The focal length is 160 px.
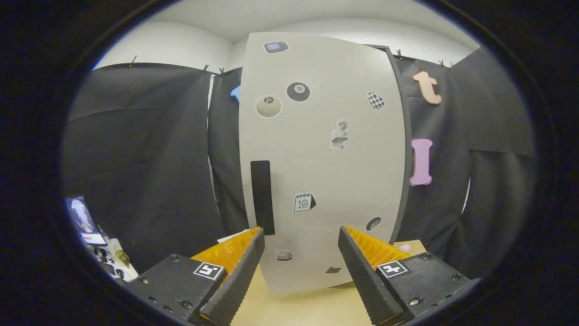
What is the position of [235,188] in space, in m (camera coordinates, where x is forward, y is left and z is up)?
(1.095, 0.384, -0.201)

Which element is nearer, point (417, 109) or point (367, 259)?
point (367, 259)

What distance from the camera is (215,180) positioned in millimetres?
1124

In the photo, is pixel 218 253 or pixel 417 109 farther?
pixel 417 109

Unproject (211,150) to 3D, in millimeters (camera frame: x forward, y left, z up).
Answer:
(1102, 574, 110)

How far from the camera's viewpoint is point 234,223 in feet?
3.729

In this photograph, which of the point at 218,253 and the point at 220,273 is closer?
the point at 220,273

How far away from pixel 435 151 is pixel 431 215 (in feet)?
1.524

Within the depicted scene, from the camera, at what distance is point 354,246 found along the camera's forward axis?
0.351ft

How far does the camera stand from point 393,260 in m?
0.074

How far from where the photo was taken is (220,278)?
62mm

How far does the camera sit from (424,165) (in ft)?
2.272

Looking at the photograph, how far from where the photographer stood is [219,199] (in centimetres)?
113.9

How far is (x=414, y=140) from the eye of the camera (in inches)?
27.99

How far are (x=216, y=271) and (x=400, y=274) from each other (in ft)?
0.348

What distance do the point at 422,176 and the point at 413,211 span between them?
250mm

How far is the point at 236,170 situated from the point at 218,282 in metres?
1.071
